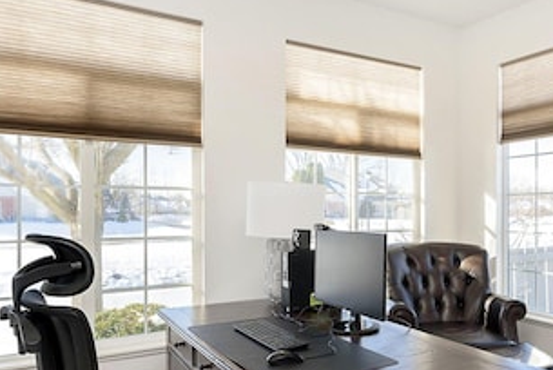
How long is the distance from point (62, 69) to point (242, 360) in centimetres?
206

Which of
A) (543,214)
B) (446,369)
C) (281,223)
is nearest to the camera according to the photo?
(446,369)

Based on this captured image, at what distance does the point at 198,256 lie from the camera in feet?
11.3

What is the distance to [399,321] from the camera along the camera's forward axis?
2.95m

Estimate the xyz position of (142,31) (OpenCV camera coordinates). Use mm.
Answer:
(-752, -902, 3356)

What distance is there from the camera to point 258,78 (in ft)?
11.8

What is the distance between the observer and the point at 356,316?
2242mm

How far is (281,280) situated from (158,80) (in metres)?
1.46

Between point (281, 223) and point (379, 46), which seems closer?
point (281, 223)

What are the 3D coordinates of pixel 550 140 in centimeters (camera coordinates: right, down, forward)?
(205, -34, 360)

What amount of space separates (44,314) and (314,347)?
3.02 feet

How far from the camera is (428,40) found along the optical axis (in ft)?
14.0

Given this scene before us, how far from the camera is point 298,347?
6.46 feet

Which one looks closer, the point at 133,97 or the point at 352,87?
the point at 133,97

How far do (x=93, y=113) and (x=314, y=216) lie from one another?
137cm

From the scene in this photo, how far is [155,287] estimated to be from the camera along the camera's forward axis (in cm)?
336

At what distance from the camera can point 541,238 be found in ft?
11.9

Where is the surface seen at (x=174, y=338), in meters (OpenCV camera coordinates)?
(-0.45, 0.73, 2.57)

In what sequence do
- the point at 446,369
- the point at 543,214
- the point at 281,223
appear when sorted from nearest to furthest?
the point at 446,369
the point at 281,223
the point at 543,214

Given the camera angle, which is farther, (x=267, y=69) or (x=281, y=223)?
(x=267, y=69)

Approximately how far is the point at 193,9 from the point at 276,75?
0.64 meters

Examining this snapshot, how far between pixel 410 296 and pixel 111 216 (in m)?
2.01

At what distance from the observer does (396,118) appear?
4139 millimetres
